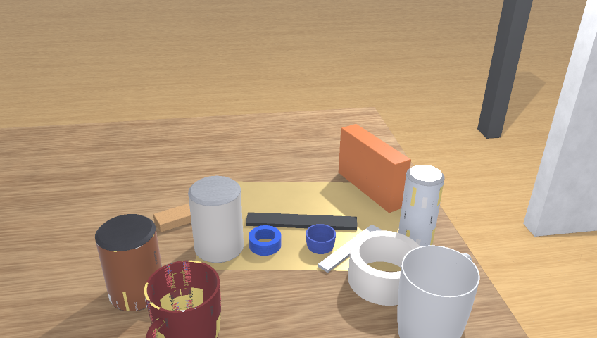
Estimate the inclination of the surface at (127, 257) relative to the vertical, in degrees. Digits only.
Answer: 0
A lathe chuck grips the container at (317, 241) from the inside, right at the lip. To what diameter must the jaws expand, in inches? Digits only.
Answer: 1.6
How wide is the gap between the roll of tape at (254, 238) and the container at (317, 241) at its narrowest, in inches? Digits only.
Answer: 1.5
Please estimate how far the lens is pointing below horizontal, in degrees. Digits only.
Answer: 31
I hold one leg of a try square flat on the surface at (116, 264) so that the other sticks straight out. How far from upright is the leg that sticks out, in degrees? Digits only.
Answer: 90
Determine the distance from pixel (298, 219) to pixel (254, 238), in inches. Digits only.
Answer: 3.7
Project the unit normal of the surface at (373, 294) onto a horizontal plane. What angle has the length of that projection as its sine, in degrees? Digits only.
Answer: 90
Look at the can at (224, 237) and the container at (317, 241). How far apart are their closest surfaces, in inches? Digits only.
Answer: 3.7
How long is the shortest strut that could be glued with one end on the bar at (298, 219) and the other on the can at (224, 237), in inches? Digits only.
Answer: 1.2
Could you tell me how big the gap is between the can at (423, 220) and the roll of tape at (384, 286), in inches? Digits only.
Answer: 0.6
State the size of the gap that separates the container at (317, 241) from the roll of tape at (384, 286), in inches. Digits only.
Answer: 1.6
